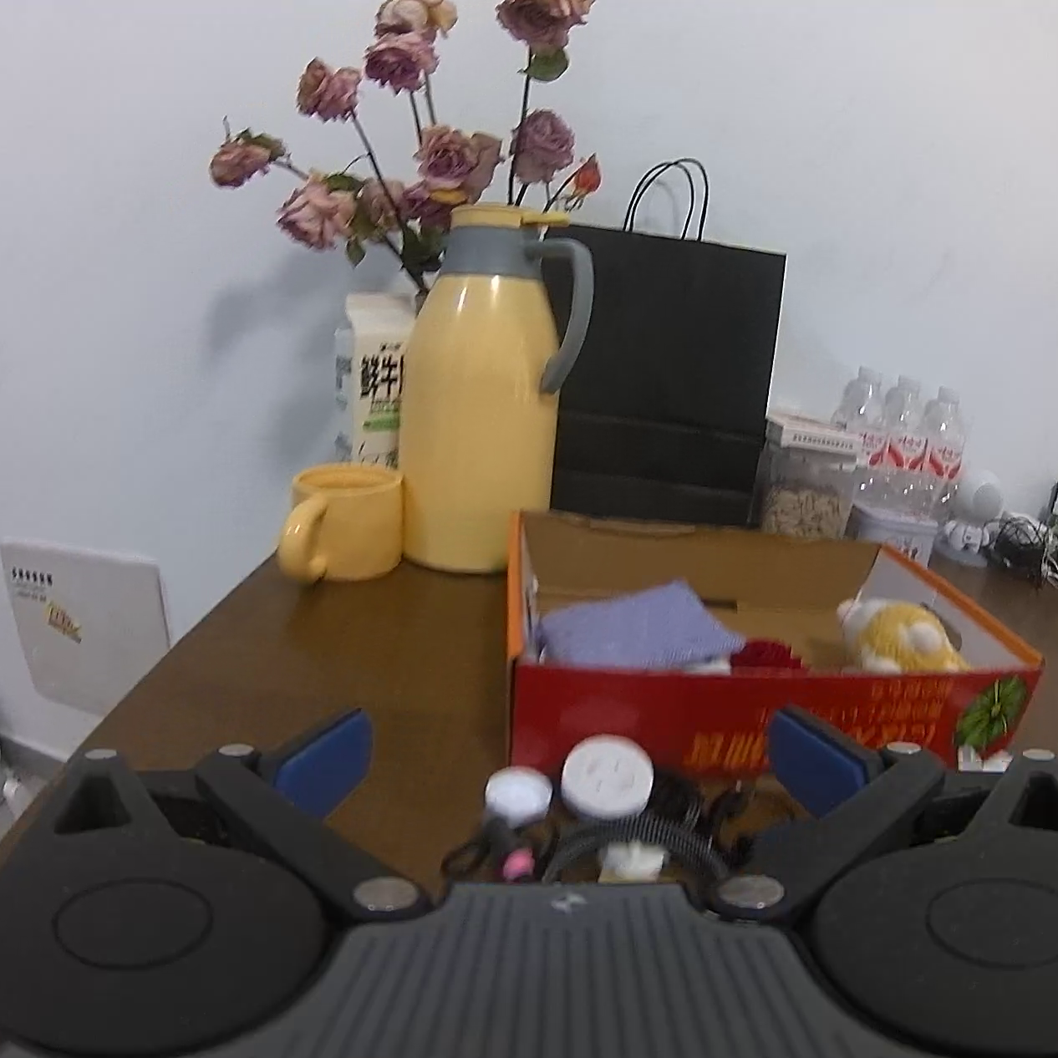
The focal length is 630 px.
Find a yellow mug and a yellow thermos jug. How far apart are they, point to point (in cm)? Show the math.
Yellow mug: at (345, 526), depth ~ 47.6 cm
Yellow thermos jug: at (484, 363), depth ~ 47.8 cm
Offset in the image plane ~ 17.0 cm
Depth offset = 47.8 - 47.6 = 0.2 cm
Total distance = sqrt(offset in the image plane**2 + depth offset**2) = sqrt(17.0**2 + 0.2**2) = 17.0 cm
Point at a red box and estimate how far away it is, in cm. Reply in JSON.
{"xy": [767, 586], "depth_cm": 51.8}
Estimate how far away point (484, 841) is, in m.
0.250
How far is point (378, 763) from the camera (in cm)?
29.8
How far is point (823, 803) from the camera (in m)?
0.108
